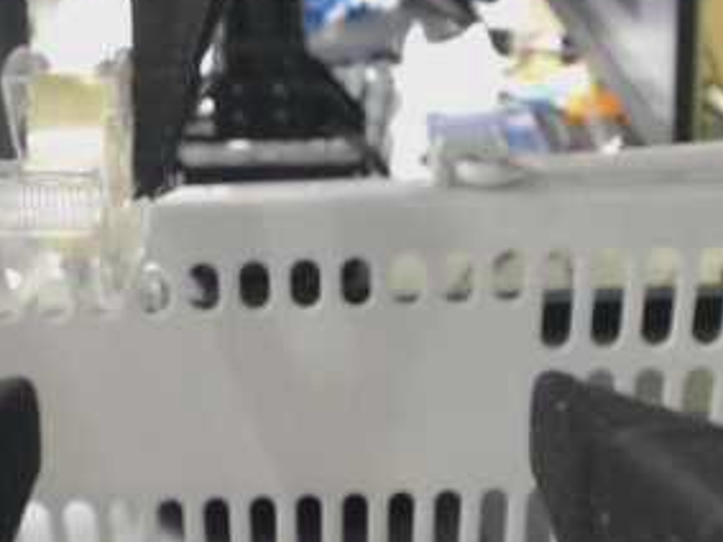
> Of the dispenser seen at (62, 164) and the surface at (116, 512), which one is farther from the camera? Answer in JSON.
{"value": "surface at (116, 512)"}
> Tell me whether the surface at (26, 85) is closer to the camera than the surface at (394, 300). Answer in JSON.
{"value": true}
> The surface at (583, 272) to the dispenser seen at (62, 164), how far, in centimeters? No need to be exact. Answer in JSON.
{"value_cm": 14}
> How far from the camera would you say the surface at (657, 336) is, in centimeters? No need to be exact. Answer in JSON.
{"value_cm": 36}
